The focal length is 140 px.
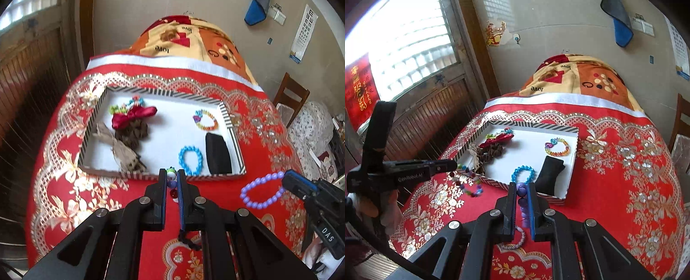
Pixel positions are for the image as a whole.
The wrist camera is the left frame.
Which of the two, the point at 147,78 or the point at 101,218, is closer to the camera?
the point at 101,218

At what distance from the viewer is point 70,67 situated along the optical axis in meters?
0.455

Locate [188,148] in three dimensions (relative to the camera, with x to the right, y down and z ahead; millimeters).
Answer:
(34, 18, 301)

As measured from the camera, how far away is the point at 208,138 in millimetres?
310

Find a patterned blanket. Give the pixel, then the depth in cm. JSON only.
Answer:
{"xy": [184, 40], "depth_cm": 44.0}

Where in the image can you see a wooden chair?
(294,88)

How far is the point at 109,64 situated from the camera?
0.366 meters

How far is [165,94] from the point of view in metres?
0.362

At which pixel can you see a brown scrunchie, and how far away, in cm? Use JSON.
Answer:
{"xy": [134, 133], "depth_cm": 28.0}

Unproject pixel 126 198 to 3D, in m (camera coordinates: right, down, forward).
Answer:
(-0.080, 0.103, 0.224)

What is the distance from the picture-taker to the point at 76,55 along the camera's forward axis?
472mm

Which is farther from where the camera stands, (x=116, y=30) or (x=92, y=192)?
(x=116, y=30)

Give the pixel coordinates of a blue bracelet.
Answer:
(191,160)

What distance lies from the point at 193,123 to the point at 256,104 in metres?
0.328

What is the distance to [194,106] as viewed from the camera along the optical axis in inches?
15.36

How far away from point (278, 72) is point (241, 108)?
781mm

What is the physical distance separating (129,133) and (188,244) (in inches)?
9.49

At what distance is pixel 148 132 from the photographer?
1.015 ft

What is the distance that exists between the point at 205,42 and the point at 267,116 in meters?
0.419

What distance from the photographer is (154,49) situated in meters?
0.407

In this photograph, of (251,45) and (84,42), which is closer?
(84,42)

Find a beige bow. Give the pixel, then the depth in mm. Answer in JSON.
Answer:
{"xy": [120, 148], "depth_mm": 239}

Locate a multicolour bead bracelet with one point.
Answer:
[172, 184]
